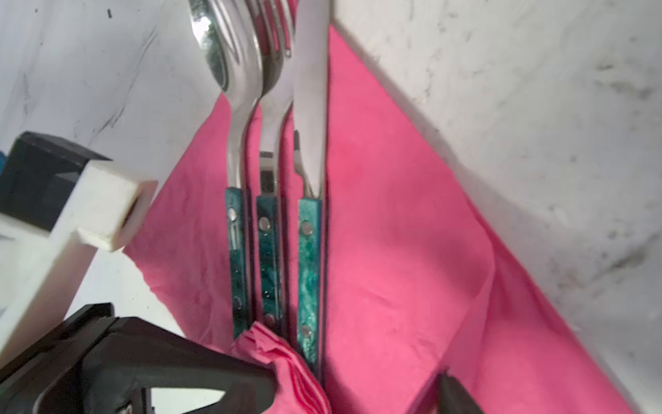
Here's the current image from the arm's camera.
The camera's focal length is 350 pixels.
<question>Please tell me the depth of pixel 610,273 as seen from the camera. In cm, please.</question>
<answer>9.7</answer>
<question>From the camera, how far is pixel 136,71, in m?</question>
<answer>0.234</answer>
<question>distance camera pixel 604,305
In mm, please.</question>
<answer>99</answer>
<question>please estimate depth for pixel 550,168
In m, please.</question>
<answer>0.101</answer>
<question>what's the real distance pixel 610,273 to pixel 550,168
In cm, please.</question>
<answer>3.2</answer>
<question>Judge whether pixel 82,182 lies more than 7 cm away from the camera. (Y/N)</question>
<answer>Y</answer>
